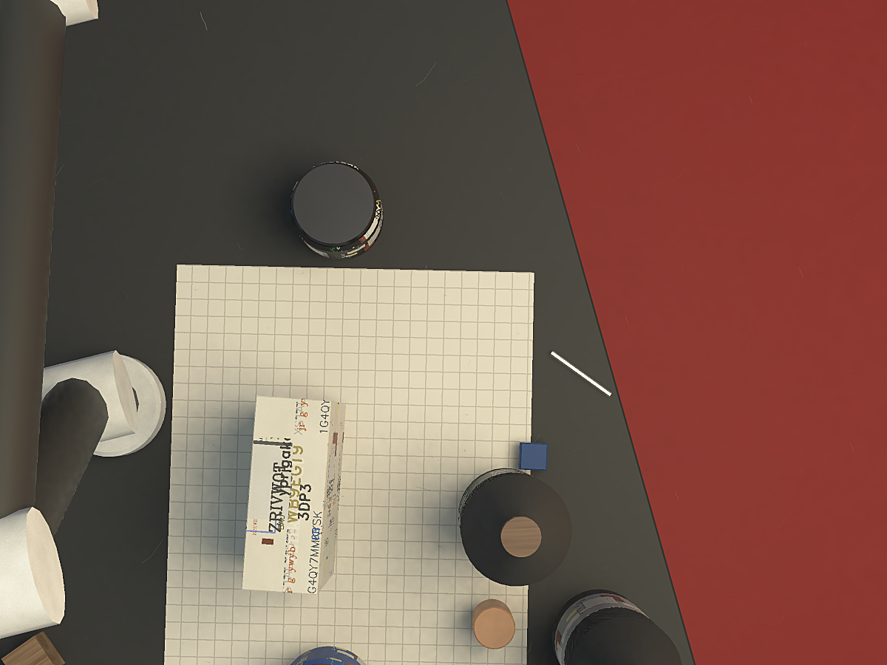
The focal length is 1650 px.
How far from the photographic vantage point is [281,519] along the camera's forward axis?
1335 mm

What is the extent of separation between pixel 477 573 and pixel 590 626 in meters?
0.23

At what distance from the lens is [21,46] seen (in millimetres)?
1116

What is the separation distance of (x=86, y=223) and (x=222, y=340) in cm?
17.0

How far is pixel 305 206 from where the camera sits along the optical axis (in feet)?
4.78

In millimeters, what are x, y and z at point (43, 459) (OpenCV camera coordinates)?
(-279, 88, 1152)

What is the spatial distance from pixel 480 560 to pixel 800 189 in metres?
1.38

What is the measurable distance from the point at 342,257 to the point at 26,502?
0.57 meters

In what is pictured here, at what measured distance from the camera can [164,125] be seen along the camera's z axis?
5.125 feet

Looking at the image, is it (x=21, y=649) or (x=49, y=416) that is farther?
(x=21, y=649)

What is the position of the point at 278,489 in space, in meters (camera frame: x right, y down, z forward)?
(-0.134, 0.127, 1.336)

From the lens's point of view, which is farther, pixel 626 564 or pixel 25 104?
pixel 626 564

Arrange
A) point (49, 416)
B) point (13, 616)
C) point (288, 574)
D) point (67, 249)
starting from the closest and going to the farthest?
point (13, 616), point (49, 416), point (288, 574), point (67, 249)

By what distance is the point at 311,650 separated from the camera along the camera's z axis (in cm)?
151.6

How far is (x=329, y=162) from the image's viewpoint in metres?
1.46

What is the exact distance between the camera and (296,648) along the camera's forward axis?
153.3cm

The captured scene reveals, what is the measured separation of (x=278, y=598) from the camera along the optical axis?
60.46 inches

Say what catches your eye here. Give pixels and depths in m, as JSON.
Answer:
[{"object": "cylinder", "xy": [493, 623], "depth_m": 1.466}]
